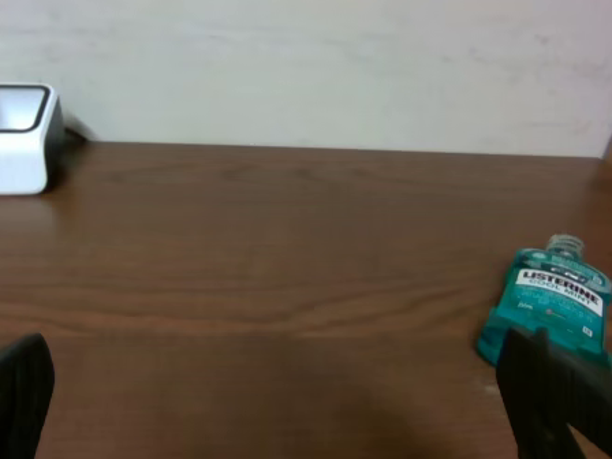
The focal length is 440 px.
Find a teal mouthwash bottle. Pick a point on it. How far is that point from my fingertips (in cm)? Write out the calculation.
Where the fingertips would meet: pixel (265, 373), depth ≈ 9.5 cm
Teal mouthwash bottle: pixel (558, 295), depth ≈ 32.7 cm
Forward = object depth - fingertip depth = 32.7 - 9.5 = 23.2 cm
Right of the fingertips ≈ 21.7 cm
Down from the fingertips ≈ 2.8 cm
Straight-line distance = √(forward² + right² + down²) = √(23.2² + 21.7² + 2.8²) = 31.9 cm
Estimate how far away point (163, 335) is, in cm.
31.8
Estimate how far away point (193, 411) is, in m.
0.27
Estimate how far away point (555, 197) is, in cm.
54.5
